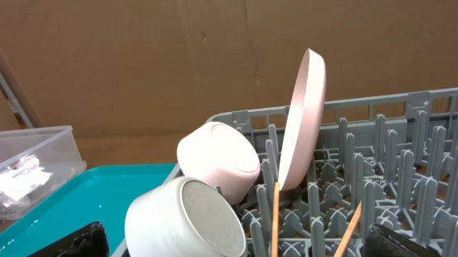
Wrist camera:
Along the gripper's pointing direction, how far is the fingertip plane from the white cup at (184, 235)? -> The white cup at (184, 235): 3.1 in.
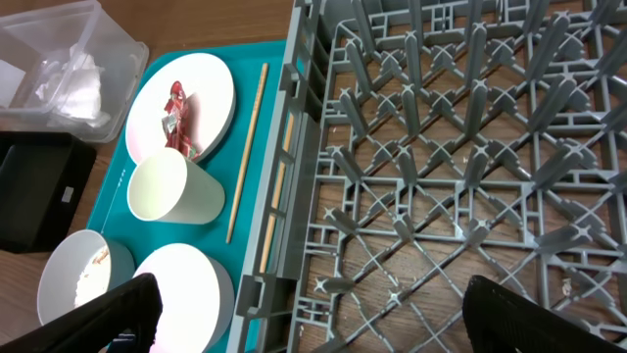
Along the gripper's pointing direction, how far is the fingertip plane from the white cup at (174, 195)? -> The white cup at (174, 195): 8.2 in.
